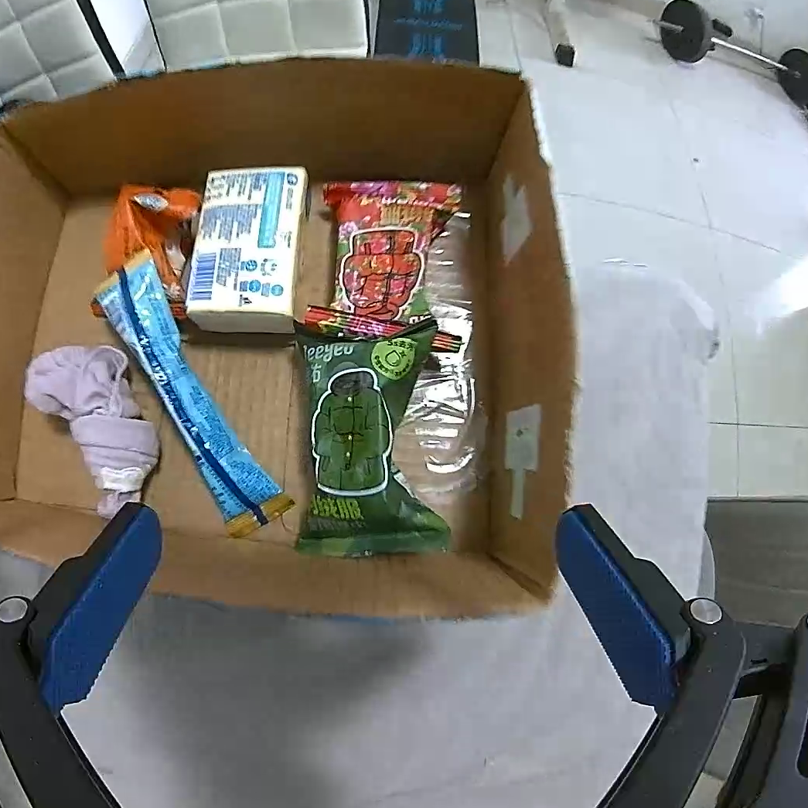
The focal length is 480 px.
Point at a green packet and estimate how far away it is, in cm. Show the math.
Location: (361, 442)
Endpoints: (360, 338), (375, 555)
Apparent size = √((375 - 360)² + (555 - 338)²) = 218 px
Physical size ≈ 12.6 cm
Distance = focal length × physical size / apparent size = 480 × 12.6 / 218 = 27.7 cm
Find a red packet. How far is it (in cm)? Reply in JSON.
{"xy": [388, 247], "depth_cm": 30.5}
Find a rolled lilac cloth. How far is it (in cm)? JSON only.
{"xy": [98, 419], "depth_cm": 27.8}
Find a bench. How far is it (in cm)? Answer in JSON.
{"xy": [423, 8], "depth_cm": 125.2}
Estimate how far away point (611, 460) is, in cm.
31.0
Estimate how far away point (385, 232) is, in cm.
30.8
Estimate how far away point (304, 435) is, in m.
0.319
